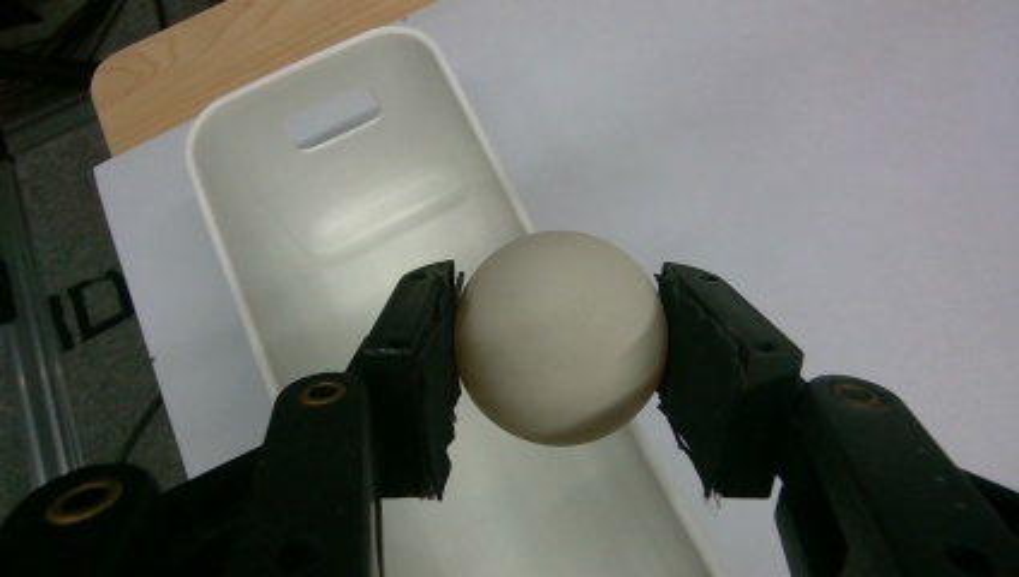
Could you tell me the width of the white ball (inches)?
~1.5 inches

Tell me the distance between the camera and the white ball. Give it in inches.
~3.6 inches

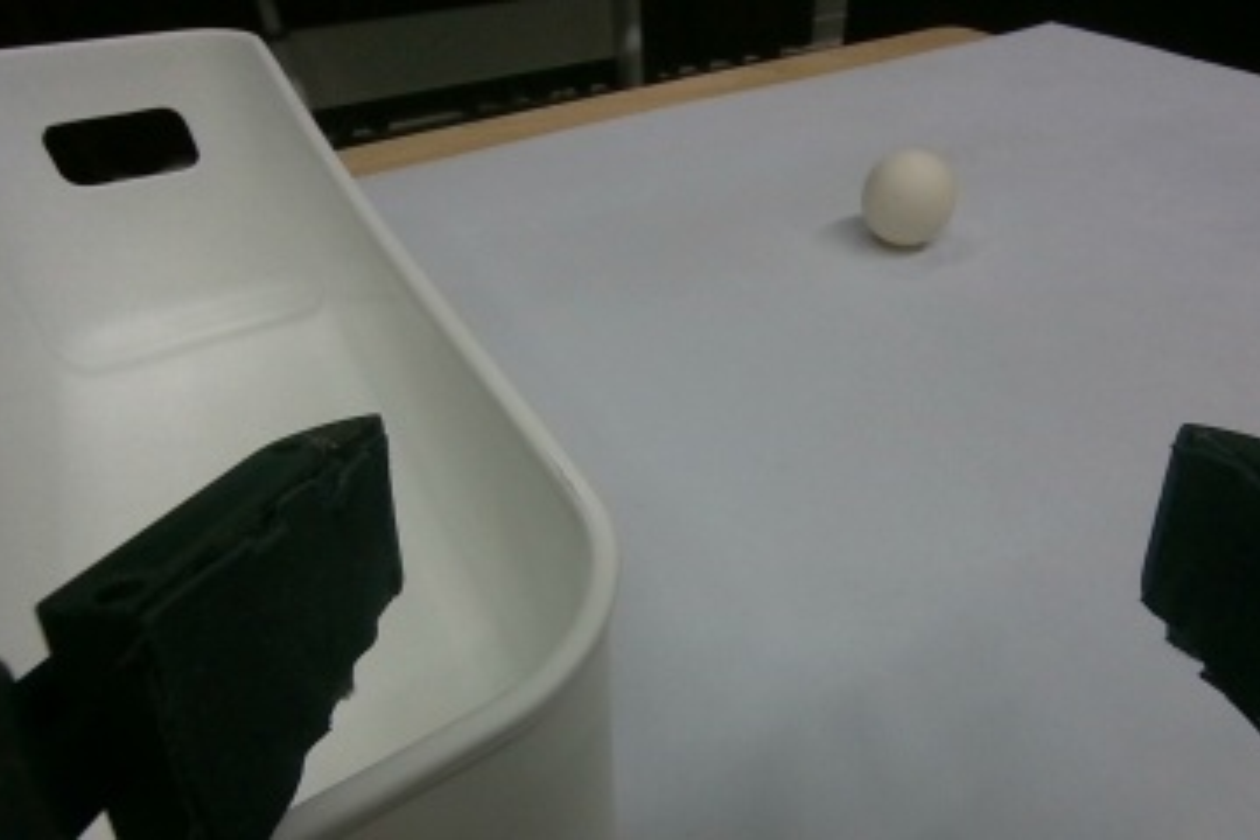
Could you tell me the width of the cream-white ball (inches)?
~1.5 inches

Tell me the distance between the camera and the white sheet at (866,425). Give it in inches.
~9.8 inches

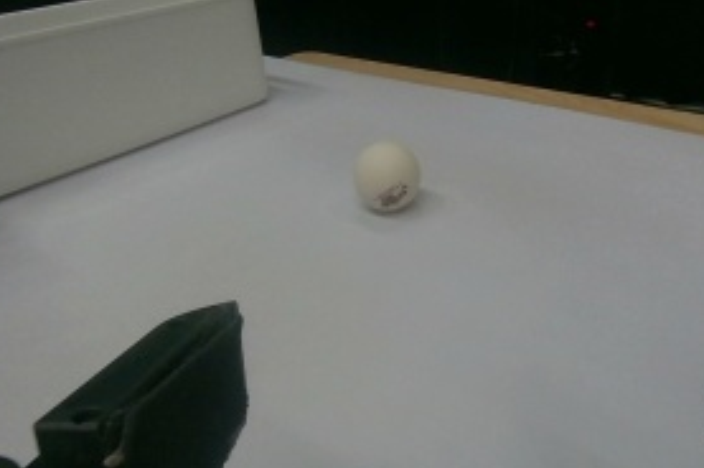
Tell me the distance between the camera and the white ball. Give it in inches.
~12.2 inches

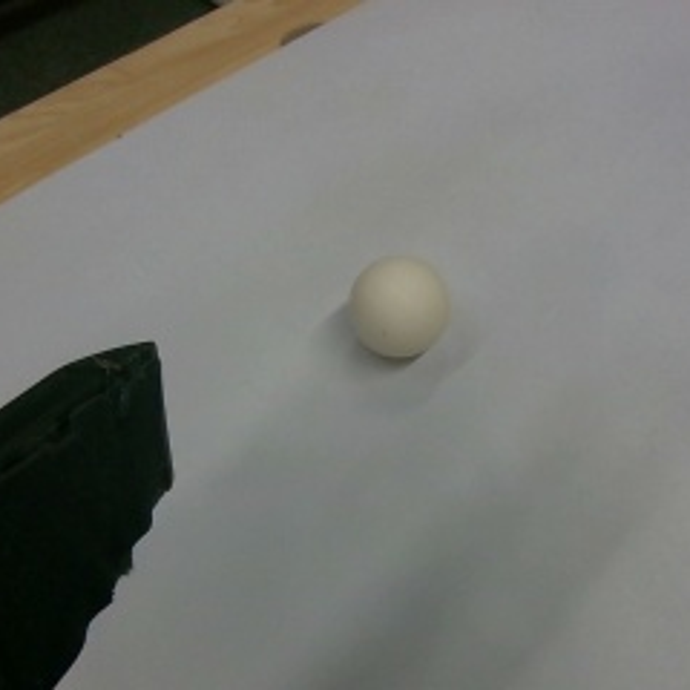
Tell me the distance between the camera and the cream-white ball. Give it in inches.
~9.2 inches

